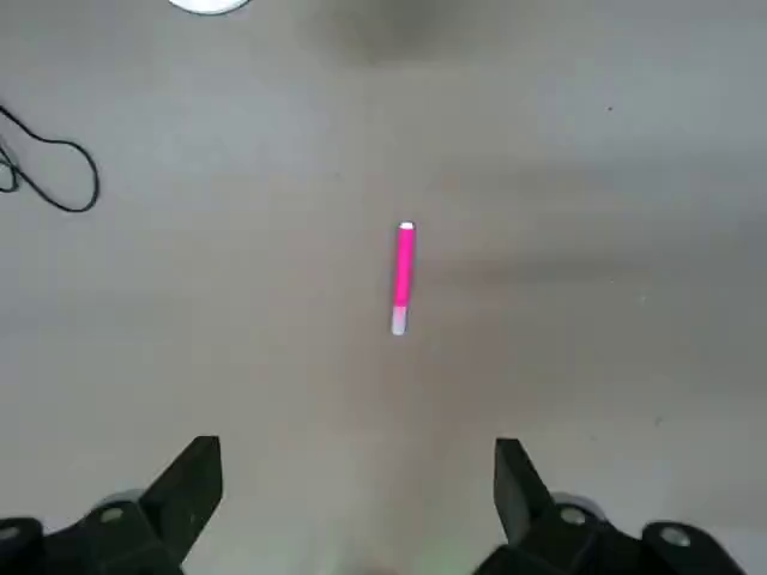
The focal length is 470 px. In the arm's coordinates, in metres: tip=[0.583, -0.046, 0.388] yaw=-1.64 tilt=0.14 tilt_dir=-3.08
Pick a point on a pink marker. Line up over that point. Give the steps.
Pink marker: at (405, 234)
Going straight down, the gripper lands at: (377, 247)
Error right in the picture: about 0.032 m
Error up in the picture: about 0.015 m
Picture right, in the arm's axes = (cos(yaw), sin(yaw)) = (cos(-1.64), sin(-1.64)) = (-0.069, -0.998)
Picture up, in the arm's axes = (-sin(yaw), cos(yaw)) = (0.998, -0.069)
Move = error right * picture right + error up * picture up = 0.032 * (-0.069, -0.998) + 0.015 * (0.998, -0.069) = (0.013, -0.033) m
Goal = tip + move = (0.583, -0.046) + (0.013, -0.033) = (0.596, -0.079) m
Length of the move = sqrt(0.013^2 + (-0.033)^2) = 0.035 m
Lined up before the move (within 0.02 m)? 0.035 >= 0.02, so no
